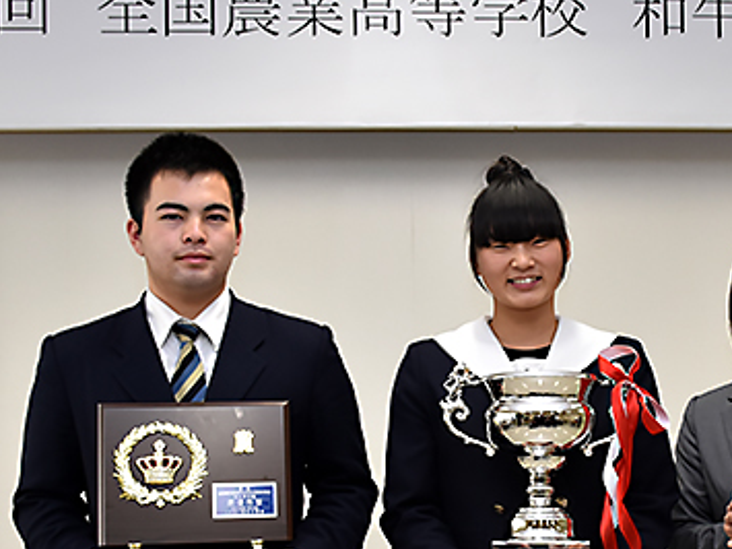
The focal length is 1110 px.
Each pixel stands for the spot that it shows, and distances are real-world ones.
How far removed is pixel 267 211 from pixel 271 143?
0.67ft

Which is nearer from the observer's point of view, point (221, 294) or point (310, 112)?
point (221, 294)

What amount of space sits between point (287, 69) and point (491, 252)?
4.36 feet

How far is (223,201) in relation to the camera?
6.80 feet

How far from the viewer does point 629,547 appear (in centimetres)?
195

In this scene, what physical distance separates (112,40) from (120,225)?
0.57 m

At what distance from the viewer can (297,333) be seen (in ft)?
6.76

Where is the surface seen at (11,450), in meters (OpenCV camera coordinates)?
(-1.08, 0.54, 3.47)

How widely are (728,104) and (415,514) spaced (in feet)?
5.68

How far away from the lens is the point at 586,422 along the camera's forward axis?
6.35ft

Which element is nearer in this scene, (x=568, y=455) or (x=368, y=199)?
(x=568, y=455)

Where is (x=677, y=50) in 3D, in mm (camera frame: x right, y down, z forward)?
(884, -636, 3141)

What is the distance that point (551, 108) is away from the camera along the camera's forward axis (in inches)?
124

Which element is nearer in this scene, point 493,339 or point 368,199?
point 493,339

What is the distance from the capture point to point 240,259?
3453 millimetres

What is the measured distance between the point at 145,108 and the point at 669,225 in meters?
1.59

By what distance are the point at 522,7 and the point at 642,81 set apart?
0.40 metres

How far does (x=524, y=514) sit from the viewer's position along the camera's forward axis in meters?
1.91

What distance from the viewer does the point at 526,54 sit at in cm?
316

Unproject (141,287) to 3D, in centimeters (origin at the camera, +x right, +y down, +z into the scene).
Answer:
(-68, 4, 346)

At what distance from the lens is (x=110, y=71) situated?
3197 millimetres
